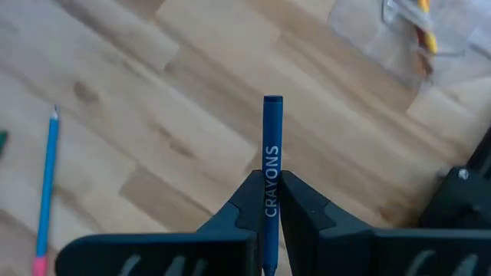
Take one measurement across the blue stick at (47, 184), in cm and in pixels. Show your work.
Real size: about 16.6 cm
Endpoints: (40, 257), (55, 107)
Apparent size = sqrt((55 - 40)^2 + (257 - 107)^2) = 151 px
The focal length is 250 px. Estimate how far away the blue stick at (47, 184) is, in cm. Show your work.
Depth = focal length * real size / apparent size = 250 * 16.6 / 151 = 27.5 cm
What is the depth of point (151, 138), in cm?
28.5
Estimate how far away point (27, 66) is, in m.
0.290
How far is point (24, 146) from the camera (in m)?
0.283
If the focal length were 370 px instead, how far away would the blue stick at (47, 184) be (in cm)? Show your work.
Depth = focal length * real size / apparent size = 370 * 16.6 / 151 = 40.7 cm
